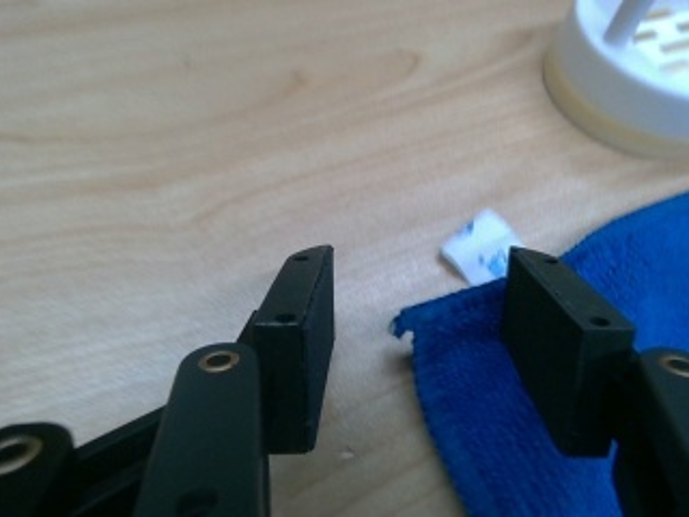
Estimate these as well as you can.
Depth ordering question: the surface at (x=274, y=233) in front of the surface at (x=184, y=26) relative to the camera?
Answer:
yes
Can you see the small white label?
Answer:
yes
distance from the surface at (x=619, y=294) to the surface at (x=638, y=89), in centimetres?
Answer:
7.2 cm
